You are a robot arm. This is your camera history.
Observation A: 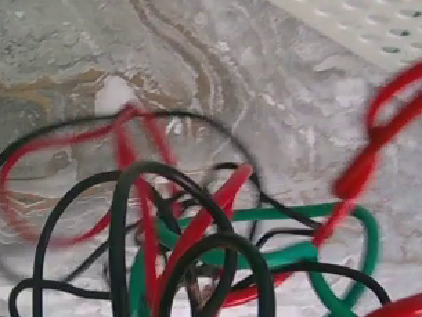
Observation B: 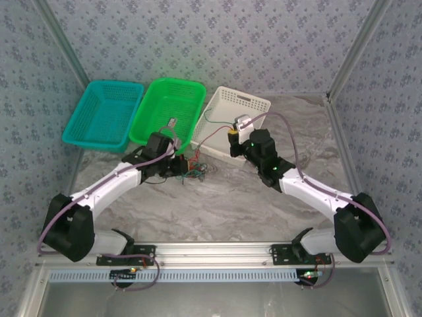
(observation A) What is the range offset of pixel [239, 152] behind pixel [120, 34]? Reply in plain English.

by 3.5 cm

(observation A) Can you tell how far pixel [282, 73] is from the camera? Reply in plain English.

About 25.8 cm.

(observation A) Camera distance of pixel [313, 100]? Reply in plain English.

It's roughly 27.0 cm from the lens.

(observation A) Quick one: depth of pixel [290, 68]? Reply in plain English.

About 26.1 cm from the camera.

